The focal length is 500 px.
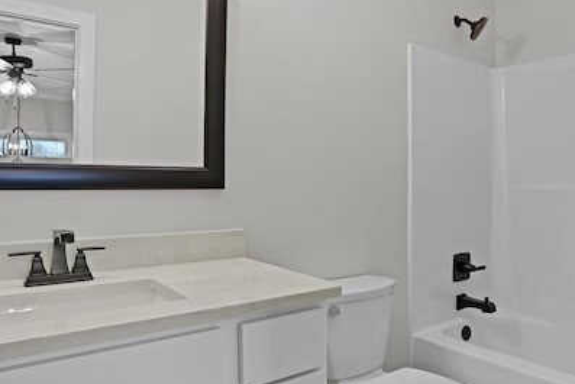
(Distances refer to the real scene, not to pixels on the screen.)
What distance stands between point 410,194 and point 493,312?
693 mm

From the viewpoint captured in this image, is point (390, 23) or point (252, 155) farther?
point (390, 23)

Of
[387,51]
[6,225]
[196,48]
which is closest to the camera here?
[6,225]

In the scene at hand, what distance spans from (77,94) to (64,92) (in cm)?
3

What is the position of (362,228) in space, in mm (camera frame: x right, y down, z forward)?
(325, 154, 2098)

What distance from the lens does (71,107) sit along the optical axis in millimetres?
1454

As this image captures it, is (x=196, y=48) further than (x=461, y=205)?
No

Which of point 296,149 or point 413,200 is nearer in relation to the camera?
point 296,149

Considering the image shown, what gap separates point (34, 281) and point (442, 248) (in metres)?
1.75

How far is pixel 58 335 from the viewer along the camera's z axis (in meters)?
0.88

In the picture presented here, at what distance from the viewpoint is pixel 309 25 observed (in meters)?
1.92

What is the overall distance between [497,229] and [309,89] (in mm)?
1408

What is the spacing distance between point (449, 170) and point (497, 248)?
58cm

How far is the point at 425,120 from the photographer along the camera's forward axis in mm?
2297

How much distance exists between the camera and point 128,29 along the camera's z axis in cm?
153

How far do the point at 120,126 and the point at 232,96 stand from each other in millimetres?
391

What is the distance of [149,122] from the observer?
157cm

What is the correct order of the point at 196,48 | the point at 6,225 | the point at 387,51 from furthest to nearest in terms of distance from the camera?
the point at 387,51
the point at 196,48
the point at 6,225

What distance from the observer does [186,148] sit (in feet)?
5.36

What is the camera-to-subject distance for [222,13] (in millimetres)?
1674

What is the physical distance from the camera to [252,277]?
1334 millimetres

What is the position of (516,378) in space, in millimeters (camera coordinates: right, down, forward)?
(834, 680, 1738)

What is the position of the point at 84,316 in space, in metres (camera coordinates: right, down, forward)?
(-0.38, 0.24, 0.99)
